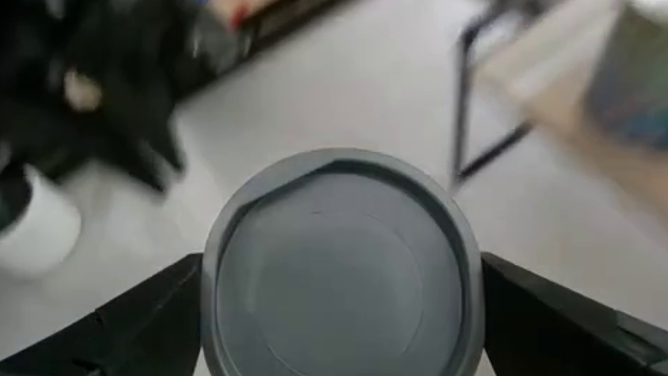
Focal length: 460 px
What distance is point (531, 153) from the camera at?
17.7in
How far does point (650, 31) lie from the point of view of this shot?
8.6in
From this vantage point, how far off is point (542, 270)?
15.5in
How far is point (453, 213) from where the picture was taken?
4.2in
Does point (480, 179) appear deeper in the image than point (351, 83)? Return a boolean.
false
Report the point-to-point distance between point (542, 270) and point (351, 83).
11.3in
Give the 3D distance separating point (453, 213) and point (650, 31).
7.1in
